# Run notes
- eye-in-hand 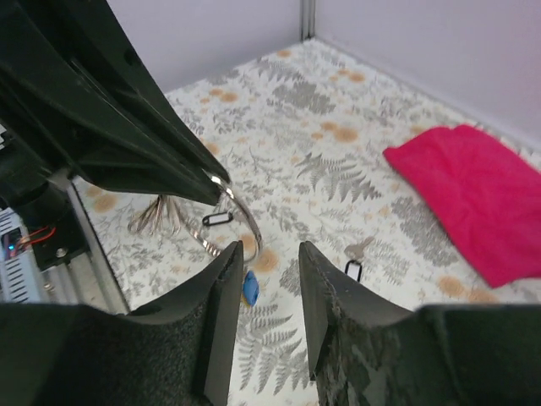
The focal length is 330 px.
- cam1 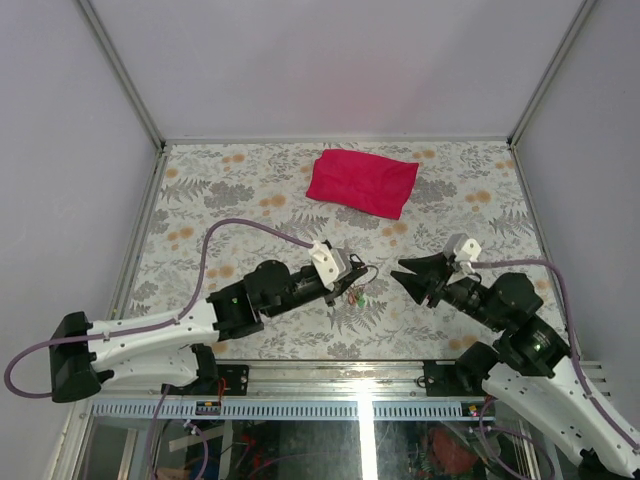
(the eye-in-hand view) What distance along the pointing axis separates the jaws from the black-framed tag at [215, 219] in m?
~0.234 m
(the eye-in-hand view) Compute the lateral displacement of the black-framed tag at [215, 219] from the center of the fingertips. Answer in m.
left by 0.090 m
